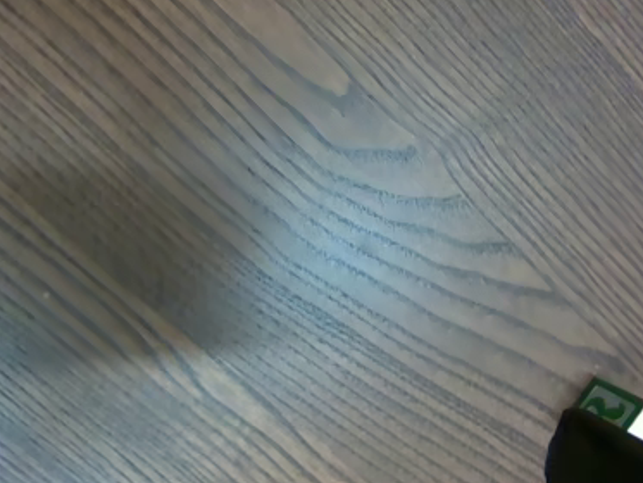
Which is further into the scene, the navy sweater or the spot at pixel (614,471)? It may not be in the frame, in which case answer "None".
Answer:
None
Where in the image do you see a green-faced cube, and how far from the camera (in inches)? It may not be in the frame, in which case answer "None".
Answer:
(628,413), 10.0 inches
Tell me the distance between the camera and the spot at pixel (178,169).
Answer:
around 8.6 inches
